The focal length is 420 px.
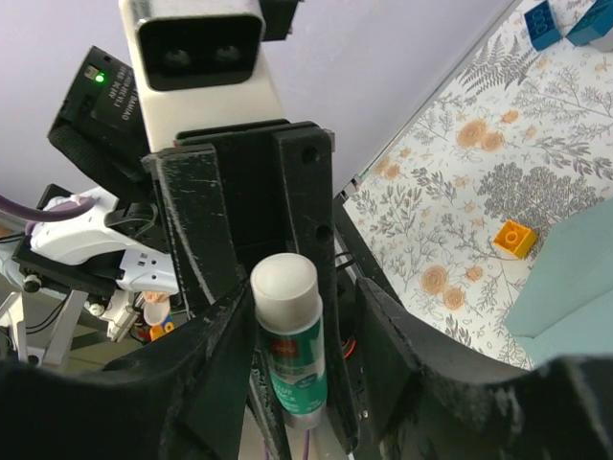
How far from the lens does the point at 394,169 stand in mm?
689

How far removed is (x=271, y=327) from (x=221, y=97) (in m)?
0.103

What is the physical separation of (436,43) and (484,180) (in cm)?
31.6

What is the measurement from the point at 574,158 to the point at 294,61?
43.4cm

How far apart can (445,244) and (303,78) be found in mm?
367

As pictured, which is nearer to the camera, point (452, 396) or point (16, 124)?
point (452, 396)

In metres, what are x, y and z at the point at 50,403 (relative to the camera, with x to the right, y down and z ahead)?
(-0.022, 0.015, 0.035)

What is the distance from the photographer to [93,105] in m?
0.209

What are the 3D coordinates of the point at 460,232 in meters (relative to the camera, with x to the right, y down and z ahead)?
(0.200, 0.003, 0.538)

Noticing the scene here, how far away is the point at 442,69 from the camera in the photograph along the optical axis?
2.402ft

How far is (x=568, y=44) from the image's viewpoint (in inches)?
20.74

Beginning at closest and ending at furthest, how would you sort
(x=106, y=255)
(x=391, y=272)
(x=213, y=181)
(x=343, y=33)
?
(x=213, y=181) < (x=106, y=255) < (x=391, y=272) < (x=343, y=33)

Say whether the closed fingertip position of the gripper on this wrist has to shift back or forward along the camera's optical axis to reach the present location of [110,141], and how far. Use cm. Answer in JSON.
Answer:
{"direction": "forward", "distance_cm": 6.9}

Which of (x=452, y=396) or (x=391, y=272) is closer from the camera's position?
(x=452, y=396)

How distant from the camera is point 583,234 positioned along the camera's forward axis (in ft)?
1.376

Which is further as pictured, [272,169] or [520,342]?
[520,342]

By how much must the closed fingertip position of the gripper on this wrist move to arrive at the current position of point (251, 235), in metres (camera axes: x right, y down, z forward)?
(-0.024, -0.018, 0.035)

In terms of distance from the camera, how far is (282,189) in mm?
169

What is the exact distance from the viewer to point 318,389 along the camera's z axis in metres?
0.137

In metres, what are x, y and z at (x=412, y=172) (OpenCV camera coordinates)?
(0.167, -0.091, 0.654)

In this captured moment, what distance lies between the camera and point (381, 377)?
8.5 cm

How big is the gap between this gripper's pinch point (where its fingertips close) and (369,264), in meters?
0.506

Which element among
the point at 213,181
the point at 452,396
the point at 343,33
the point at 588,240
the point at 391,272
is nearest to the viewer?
the point at 452,396

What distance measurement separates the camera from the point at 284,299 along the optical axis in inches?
4.16

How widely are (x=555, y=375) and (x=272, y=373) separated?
0.109 m

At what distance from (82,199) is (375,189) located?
460mm

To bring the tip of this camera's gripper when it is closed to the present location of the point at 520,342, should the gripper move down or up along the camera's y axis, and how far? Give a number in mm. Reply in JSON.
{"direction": "down", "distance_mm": 96}
